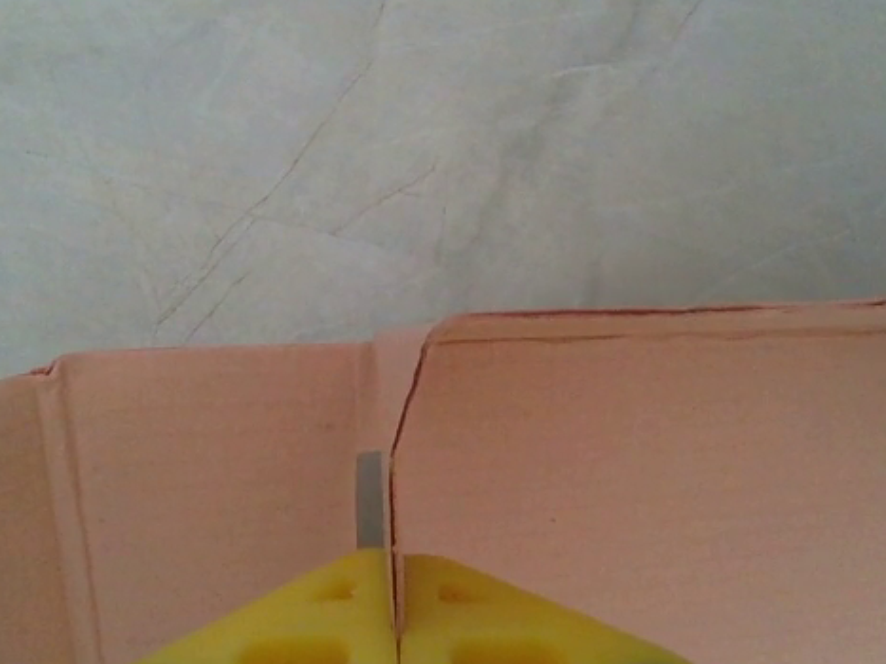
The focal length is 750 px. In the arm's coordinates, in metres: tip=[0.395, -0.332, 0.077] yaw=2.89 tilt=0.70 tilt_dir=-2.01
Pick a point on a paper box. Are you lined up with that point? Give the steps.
Paper box: pixel (769, 492)
Going straight down, the gripper lands at: (357, 562)
Offset right in the picture: about 0.084 m
Offset up in the picture: about 0.011 m
Picture right, in the arm's axes = (cos(yaw), sin(yaw)) = (cos(2.89), sin(2.89)) = (-0.969, 0.249)
Picture up, in the arm's axes = (-sin(yaw), cos(yaw)) = (-0.249, -0.969)
Move = offset right * picture right + offset up * picture up = 0.084 * (-0.969, 0.249) + 0.011 * (-0.249, -0.969) = (-0.084, 0.010) m
Target = tip + move = (0.395, -0.332) + (-0.084, 0.010) = (0.311, -0.322) m
Distance to move = sqrt((-0.084)^2 + 0.010^2) = 0.085 m
Lined up (within 0.02 m)? 0.085 >= 0.02, so no
